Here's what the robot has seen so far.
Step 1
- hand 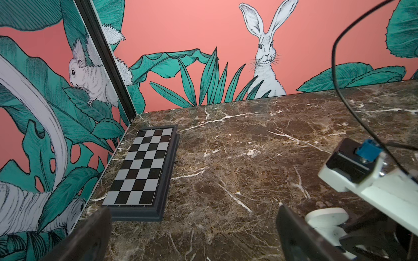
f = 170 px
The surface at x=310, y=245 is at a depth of 7.7 centimeters.
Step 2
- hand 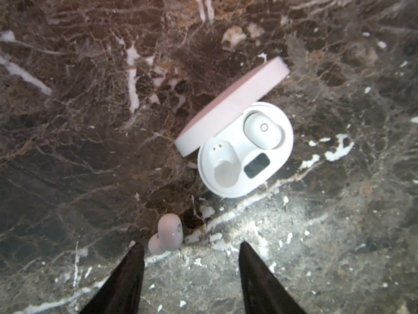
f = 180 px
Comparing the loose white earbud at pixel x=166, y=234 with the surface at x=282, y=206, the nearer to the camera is the loose white earbud at pixel x=166, y=234.
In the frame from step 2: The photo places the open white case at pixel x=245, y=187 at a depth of 10.7 centimeters.
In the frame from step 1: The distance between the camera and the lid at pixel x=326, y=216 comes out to 28.1 centimeters.
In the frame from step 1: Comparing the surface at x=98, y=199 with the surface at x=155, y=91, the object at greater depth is the surface at x=155, y=91.
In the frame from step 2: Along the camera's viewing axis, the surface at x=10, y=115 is 10.0 centimeters out.
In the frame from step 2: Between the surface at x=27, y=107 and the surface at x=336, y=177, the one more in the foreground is the surface at x=27, y=107.
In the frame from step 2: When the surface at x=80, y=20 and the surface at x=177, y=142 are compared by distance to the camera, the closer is the surface at x=177, y=142.
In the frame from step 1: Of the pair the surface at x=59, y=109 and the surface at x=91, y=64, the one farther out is the surface at x=91, y=64.
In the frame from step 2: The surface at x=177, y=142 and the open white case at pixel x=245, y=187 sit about 5.1 centimeters from each other.
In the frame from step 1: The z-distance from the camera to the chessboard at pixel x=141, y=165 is 40.5 centimeters.
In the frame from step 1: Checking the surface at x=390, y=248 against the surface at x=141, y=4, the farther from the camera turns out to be the surface at x=141, y=4.
